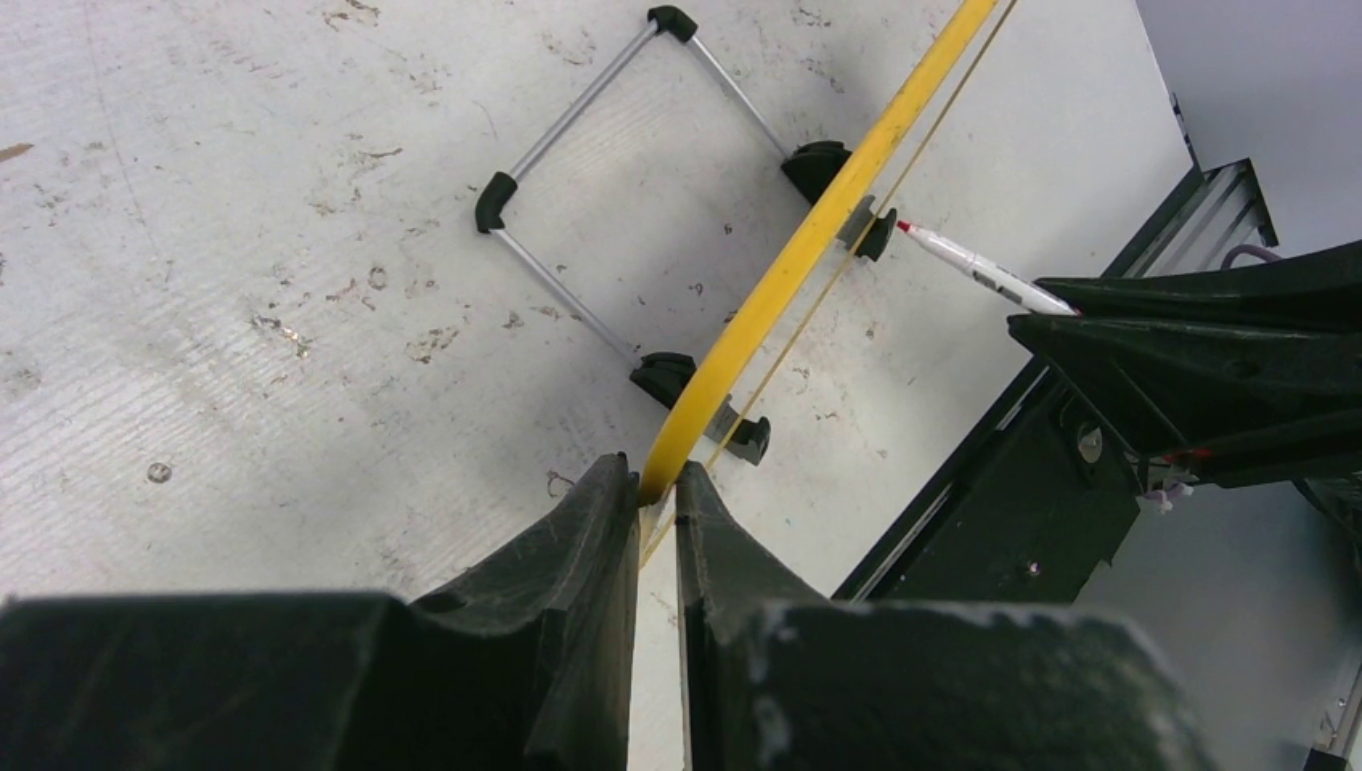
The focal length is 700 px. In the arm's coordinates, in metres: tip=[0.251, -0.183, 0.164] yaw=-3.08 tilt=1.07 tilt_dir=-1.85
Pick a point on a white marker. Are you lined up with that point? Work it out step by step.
White marker: pixel (980, 269)
Going straight down, the gripper lands at: (472, 464)
Offset right in the image ≈ 0.176 m
Offset up in the image ≈ 0.081 m
Image right, in the arm's axes = (cos(yaw), sin(yaw)) = (cos(-3.08), sin(-3.08)) = (-0.998, -0.062)
Image up, in the arm's axes = (-sin(yaw), cos(yaw)) = (0.062, -0.998)
Move = offset right × image right + offset up × image up = 0.176 × (-0.998, -0.062) + 0.081 × (0.062, -0.998) = (-0.171, -0.092) m
New position = tip + move = (0.251, -0.183) + (-0.171, -0.092) = (0.080, -0.275) m
Distance to move = √((-0.171)² + (-0.092)²) = 0.194 m
Lined up (within 0.02 m)? 0.194 ≥ 0.02, so no
